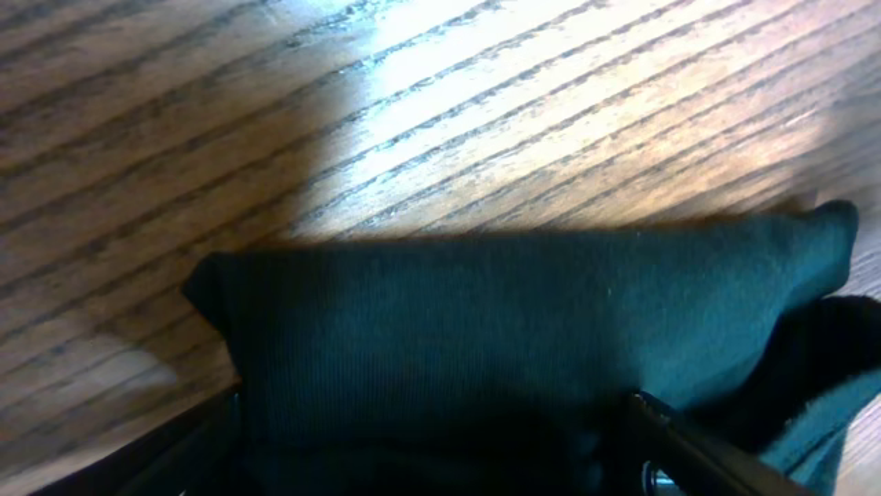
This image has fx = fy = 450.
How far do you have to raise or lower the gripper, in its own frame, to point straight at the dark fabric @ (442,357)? up by 0.7 inches
